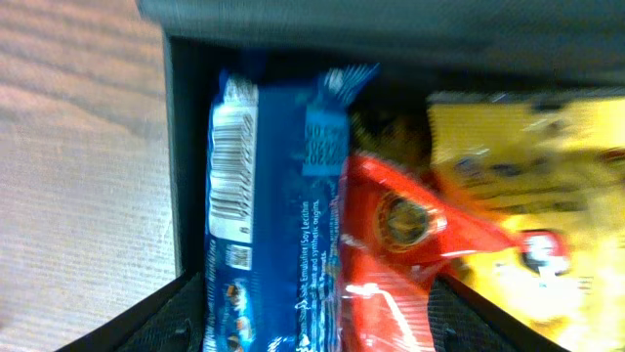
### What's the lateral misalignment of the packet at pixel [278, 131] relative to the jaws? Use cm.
1.0 centimeters to the left

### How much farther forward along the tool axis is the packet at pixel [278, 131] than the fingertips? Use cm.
2.2 centimeters

